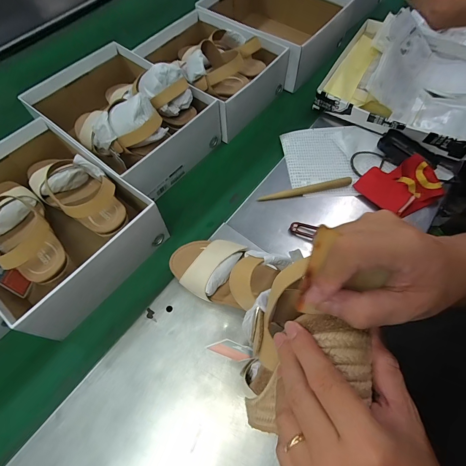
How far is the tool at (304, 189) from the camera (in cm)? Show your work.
Edge pixels: (257, 200), (351, 180)
True size across the line of sight: about 18.1 cm
Apparent size = sqrt((351 - 257)^2 + (200 - 180)^2) = 96 px
Focal length: about 280 px
Distance = focal length * true size / apparent size = 280 * 18.1 / 96 = 52.8 cm
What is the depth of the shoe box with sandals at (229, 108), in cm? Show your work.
Edge pixels: (175, 21), (264, 110)
True size across the line of sight: about 29.0 cm
Apparent size = sqrt((264 - 175)^2 + (110 - 21)^2) = 126 px
Distance = focal length * true size / apparent size = 280 * 29.0 / 126 = 64.4 cm
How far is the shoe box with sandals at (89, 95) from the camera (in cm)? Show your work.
Edge pixels: (63, 68), (198, 163)
True size across the line of sight: about 32.1 cm
Apparent size = sqrt((198 - 63)^2 + (163 - 68)^2) = 165 px
Distance = focal length * true size / apparent size = 280 * 32.1 / 165 = 54.5 cm
